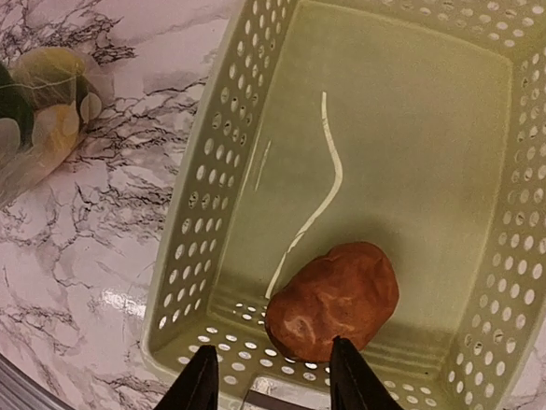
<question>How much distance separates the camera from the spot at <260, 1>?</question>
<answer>171 mm</answer>
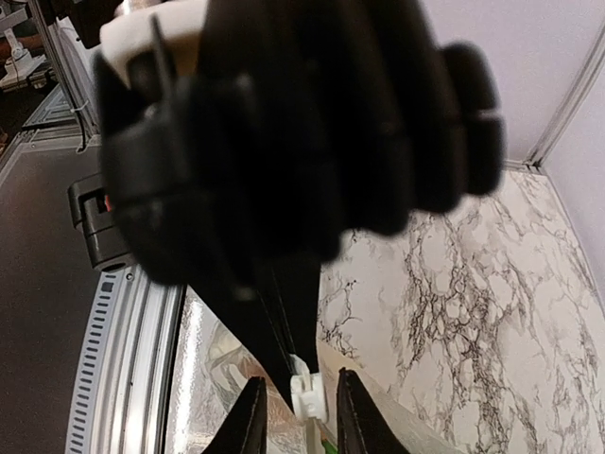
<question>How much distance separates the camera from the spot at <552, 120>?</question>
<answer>541 mm</answer>
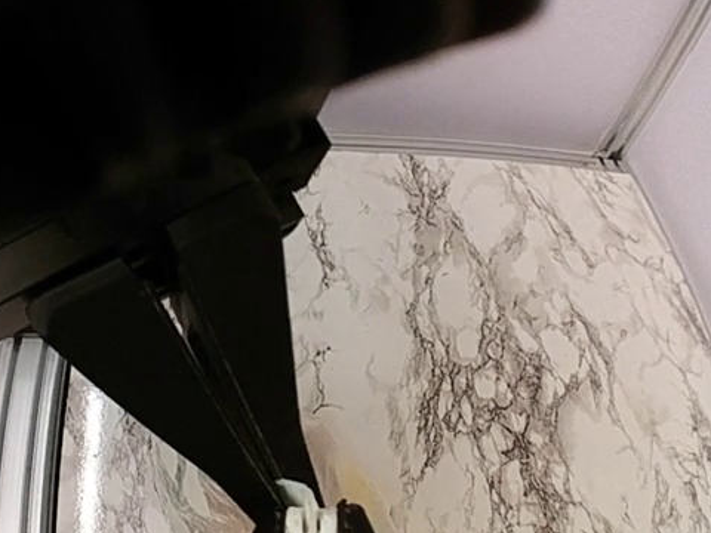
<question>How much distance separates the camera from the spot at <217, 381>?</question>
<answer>93 mm</answer>
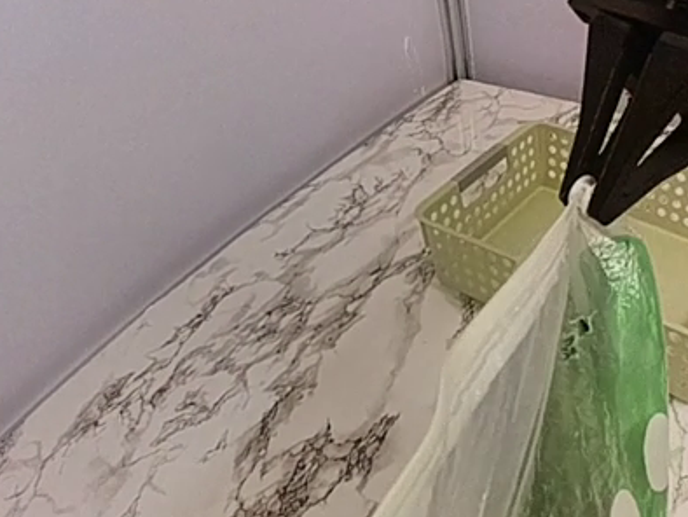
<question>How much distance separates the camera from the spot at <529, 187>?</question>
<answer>625 mm</answer>
